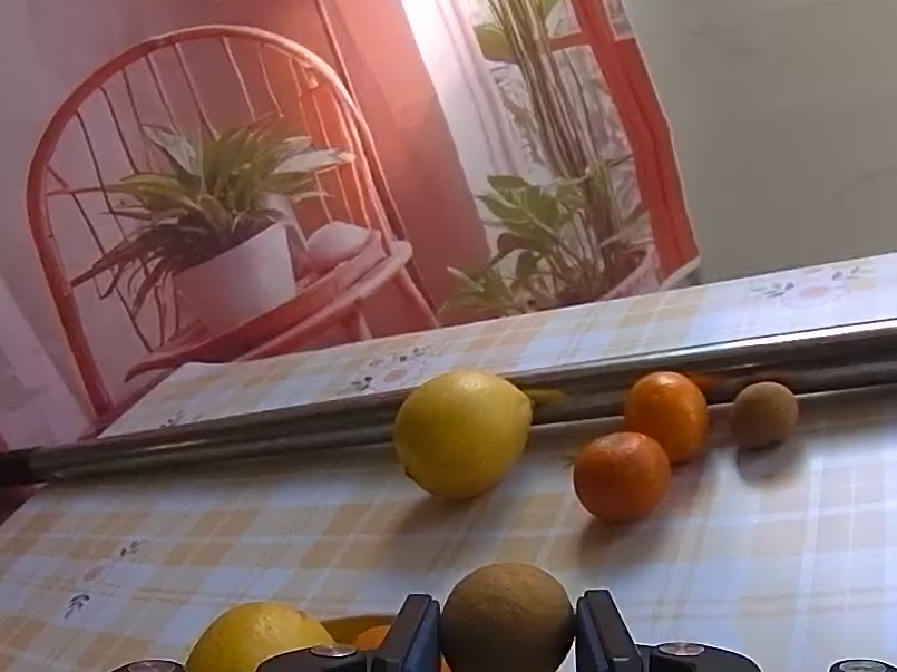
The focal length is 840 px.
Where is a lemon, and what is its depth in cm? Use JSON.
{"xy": [462, 426], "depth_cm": 35.8}
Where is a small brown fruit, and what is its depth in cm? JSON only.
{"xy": [766, 410], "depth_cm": 32.8}
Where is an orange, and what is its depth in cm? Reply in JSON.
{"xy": [623, 471], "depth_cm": 31.5}
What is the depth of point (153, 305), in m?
0.832
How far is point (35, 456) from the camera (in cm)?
61.1
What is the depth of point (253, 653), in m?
0.243
